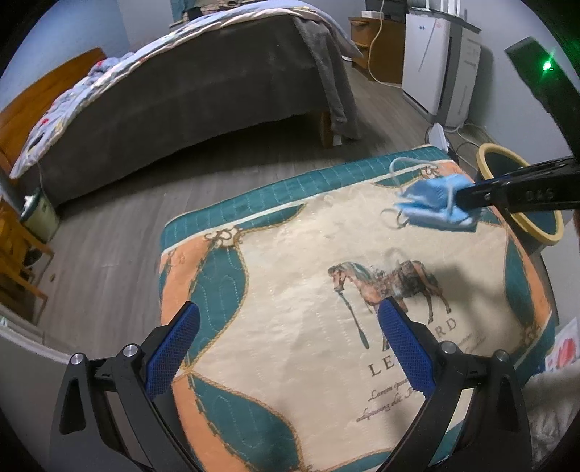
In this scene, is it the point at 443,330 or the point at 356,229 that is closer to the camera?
the point at 443,330

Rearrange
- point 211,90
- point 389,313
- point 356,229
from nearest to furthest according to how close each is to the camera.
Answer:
point 389,313, point 356,229, point 211,90

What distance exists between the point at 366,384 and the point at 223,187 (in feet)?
2.168

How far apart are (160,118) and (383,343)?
2.726ft

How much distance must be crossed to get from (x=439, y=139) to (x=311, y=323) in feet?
2.754

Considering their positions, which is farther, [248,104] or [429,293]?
[248,104]

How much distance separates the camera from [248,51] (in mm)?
455

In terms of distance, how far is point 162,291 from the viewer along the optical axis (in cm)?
24.3

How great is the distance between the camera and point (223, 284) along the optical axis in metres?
0.244

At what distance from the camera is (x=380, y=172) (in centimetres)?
30.3

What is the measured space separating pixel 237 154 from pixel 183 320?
0.785 meters

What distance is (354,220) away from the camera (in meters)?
0.273

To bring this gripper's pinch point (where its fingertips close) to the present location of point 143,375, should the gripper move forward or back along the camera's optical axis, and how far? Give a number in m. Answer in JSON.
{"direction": "back", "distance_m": 0.076}

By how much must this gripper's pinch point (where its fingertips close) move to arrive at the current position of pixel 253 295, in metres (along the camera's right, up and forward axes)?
(-0.040, -0.026, 0.105)

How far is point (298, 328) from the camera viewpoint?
21.1cm

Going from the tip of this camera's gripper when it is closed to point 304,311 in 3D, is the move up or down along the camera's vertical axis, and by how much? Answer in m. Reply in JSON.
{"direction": "down", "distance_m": 0.039}

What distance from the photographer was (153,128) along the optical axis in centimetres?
60.2

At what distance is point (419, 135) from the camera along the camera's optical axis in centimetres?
76.3

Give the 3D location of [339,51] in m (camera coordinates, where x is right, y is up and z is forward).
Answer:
(0.136, 0.524, 0.445)

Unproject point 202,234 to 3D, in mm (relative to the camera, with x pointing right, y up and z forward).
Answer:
(-115, 8, 278)

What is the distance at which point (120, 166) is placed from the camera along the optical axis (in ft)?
2.301

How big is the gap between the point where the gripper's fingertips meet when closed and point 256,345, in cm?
10.8

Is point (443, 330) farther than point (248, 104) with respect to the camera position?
No

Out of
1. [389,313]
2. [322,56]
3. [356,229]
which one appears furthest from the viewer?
[322,56]

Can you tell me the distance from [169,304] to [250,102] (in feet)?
1.975

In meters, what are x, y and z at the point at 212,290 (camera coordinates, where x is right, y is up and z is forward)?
(-0.090, -0.058, 0.241)

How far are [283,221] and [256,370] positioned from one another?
17.6 centimetres
